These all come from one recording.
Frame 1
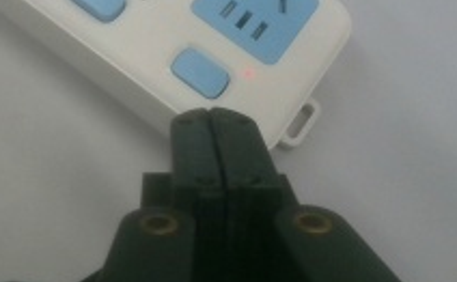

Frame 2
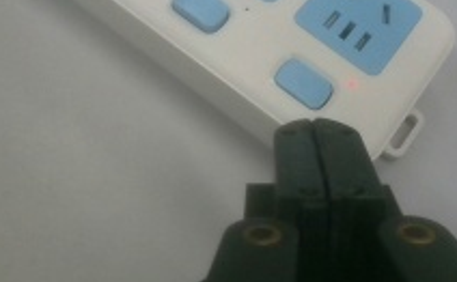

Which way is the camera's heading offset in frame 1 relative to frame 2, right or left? right
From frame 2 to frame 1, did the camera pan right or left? right
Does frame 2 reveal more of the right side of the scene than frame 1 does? no
